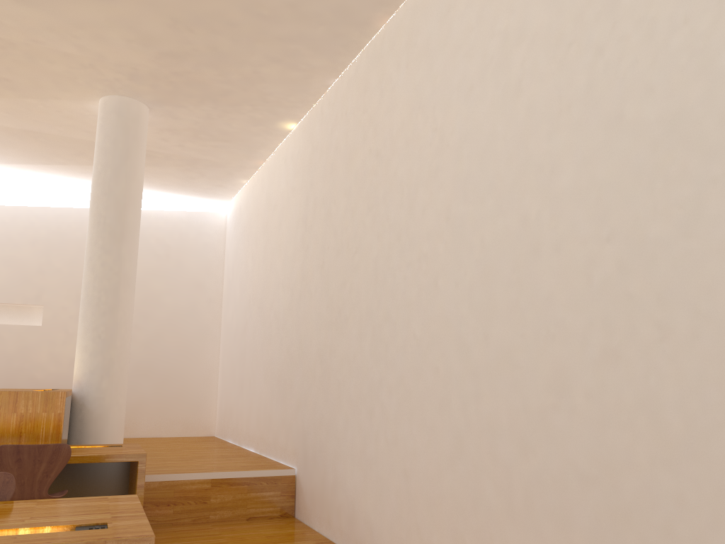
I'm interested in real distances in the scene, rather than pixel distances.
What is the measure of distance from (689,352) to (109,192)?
4.78 metres

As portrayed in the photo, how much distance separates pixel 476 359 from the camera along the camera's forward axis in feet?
9.44

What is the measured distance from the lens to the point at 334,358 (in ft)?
15.0

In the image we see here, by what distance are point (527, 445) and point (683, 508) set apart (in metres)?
0.72

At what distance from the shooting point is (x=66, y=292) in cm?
804

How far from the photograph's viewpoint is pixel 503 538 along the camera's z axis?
8.49 feet

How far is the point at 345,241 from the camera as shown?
4.54m

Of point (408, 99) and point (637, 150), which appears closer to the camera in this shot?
point (637, 150)

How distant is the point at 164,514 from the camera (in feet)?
15.4

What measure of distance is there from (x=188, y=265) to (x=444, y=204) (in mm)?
6145

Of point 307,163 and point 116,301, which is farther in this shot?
point 307,163

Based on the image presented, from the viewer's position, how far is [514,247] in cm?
268

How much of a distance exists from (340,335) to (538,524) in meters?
2.31

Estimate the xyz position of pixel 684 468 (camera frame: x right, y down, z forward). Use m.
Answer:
(0.94, 0.57, 1.84)

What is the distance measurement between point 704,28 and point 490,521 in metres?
2.02

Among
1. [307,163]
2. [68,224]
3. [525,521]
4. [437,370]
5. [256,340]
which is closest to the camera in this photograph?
[525,521]

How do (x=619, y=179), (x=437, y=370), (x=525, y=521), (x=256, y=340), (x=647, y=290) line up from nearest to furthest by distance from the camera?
(x=647, y=290) → (x=619, y=179) → (x=525, y=521) → (x=437, y=370) → (x=256, y=340)

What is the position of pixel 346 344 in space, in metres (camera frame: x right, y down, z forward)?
(-0.11, 0.50, 4.36)

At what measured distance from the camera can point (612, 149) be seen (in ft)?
7.23

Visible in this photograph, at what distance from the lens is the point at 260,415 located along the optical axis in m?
6.38

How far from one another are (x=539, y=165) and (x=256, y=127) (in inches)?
160

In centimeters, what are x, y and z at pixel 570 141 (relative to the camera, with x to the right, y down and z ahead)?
(80, -50, 241)

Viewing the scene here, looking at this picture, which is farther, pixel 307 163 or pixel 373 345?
pixel 307 163
